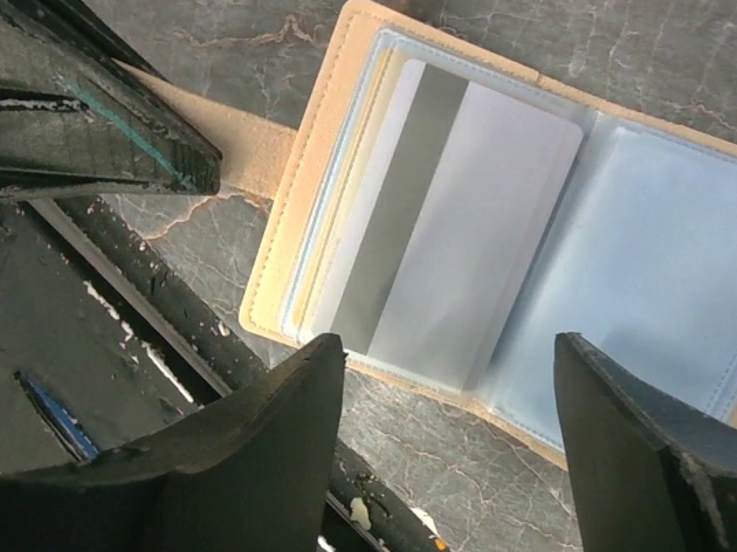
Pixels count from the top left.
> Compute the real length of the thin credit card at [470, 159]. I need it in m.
0.088 m
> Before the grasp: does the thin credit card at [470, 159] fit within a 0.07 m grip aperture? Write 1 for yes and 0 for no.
1
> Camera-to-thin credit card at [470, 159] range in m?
0.171 m
